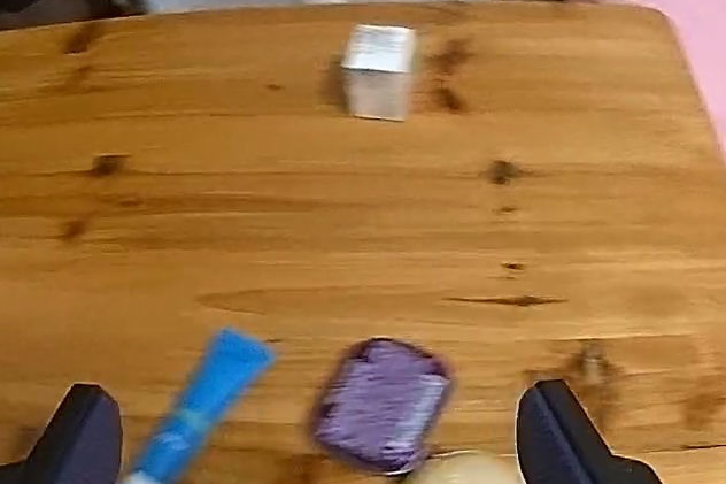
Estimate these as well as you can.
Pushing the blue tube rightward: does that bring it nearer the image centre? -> yes
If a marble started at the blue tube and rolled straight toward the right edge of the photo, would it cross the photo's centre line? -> yes
